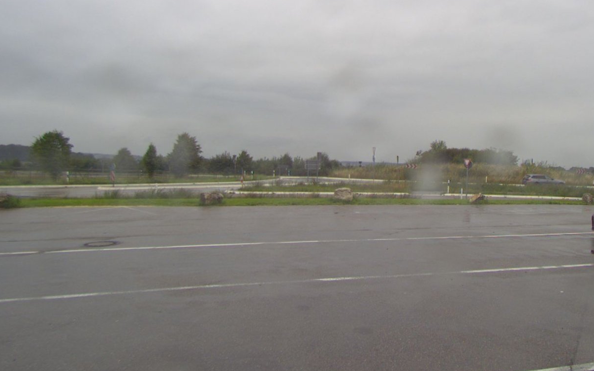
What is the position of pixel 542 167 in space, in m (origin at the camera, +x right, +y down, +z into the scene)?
(31.44, -2.18, 58.80)

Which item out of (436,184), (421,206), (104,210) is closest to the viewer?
(104,210)

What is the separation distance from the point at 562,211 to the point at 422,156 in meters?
61.3

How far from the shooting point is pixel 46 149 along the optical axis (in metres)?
47.9

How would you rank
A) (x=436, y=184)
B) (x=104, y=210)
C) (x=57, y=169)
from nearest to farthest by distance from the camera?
(x=104, y=210) < (x=436, y=184) < (x=57, y=169)

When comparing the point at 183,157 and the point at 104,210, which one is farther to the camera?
the point at 183,157

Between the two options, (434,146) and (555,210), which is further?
(434,146)

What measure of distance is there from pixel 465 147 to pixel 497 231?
65546 millimetres

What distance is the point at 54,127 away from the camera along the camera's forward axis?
161ft

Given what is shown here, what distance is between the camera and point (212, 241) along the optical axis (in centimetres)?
1009

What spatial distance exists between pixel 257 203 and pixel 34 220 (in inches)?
266

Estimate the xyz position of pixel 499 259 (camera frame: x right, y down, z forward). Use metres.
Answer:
(3.44, 1.20, 7.91)

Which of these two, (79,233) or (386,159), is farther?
(386,159)

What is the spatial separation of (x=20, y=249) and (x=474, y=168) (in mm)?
55610

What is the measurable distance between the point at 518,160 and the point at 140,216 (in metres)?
71.6

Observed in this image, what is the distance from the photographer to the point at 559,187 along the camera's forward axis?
38186mm

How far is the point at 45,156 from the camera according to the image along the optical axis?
158ft

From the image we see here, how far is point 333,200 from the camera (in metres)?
19.3

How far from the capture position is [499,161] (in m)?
66.0

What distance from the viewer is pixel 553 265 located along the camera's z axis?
737 cm

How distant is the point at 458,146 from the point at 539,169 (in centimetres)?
1607

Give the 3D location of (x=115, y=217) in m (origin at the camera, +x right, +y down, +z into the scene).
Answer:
(-4.76, 0.81, 13.65)

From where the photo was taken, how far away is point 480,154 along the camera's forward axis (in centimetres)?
7008
